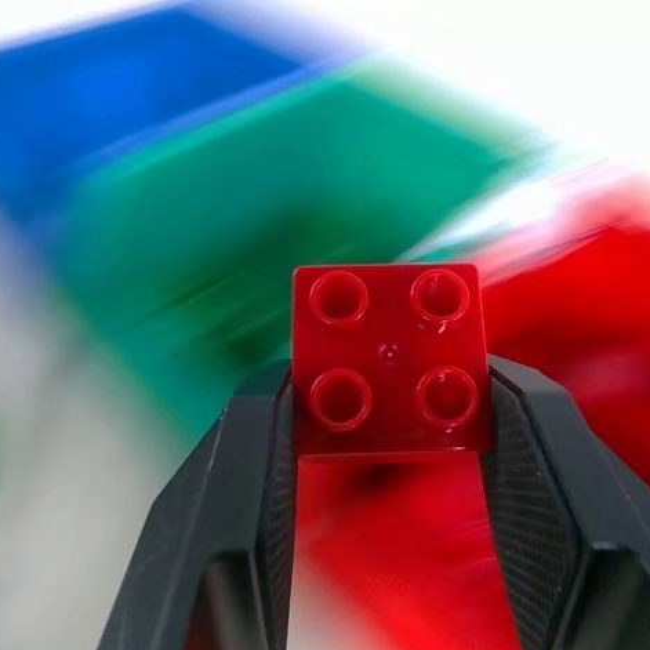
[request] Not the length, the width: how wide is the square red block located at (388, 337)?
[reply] ~3.1 cm.
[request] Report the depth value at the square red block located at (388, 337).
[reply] ~8.8 cm.
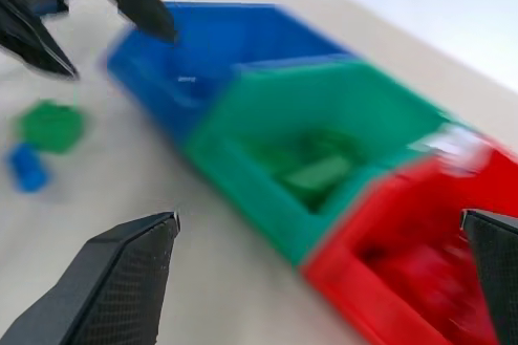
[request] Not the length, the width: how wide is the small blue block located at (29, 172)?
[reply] ~1.8 cm.
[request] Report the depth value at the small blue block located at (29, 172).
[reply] ~25.1 cm.
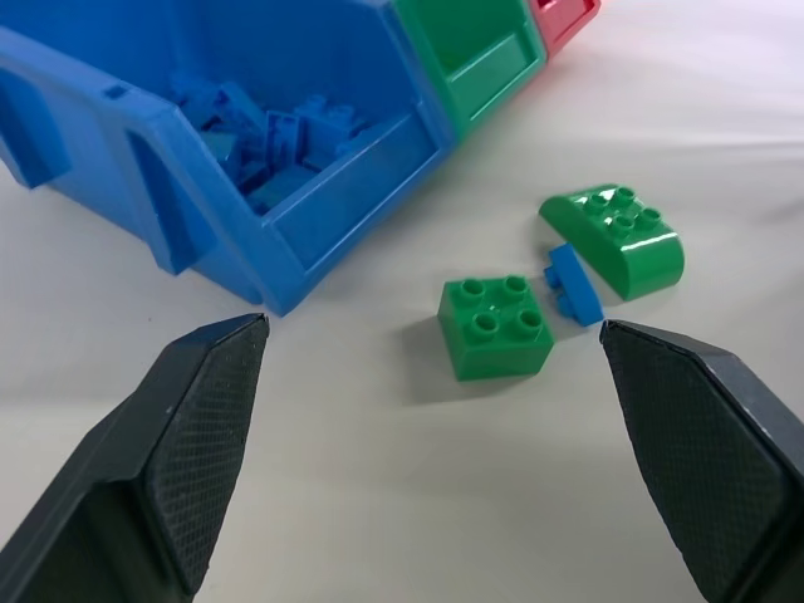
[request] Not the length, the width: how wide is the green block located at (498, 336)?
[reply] ~3.7 cm.
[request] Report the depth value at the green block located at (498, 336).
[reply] ~17.0 cm.
